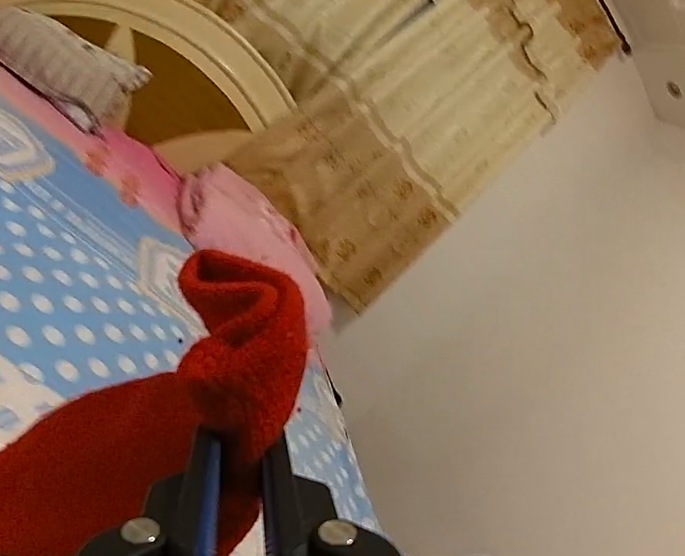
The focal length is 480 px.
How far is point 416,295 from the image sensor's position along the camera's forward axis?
6.945ft

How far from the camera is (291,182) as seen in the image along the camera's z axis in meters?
1.692

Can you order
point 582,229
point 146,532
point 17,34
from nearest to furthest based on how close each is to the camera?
point 146,532, point 17,34, point 582,229

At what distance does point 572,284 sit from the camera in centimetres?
192.6

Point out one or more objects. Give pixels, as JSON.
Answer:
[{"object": "cuff", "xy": [245, 350]}]

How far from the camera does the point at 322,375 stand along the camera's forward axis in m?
1.301

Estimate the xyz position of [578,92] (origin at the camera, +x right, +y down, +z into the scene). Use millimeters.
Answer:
(1148, -864, 1902)

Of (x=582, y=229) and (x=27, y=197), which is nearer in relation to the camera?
(x=27, y=197)

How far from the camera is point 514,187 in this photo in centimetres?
203.8

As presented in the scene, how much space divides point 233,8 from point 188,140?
1.700ft

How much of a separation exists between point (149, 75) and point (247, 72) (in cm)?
33.9

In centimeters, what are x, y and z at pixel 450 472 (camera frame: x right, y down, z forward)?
(46.7, 76.2, 176.6)

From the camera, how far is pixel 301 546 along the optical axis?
7.2cm

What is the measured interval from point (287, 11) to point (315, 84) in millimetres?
297

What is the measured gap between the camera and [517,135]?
1909 mm

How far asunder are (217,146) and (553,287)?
1531 millimetres

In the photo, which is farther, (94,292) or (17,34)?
(17,34)

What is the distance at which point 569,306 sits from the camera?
187.3cm
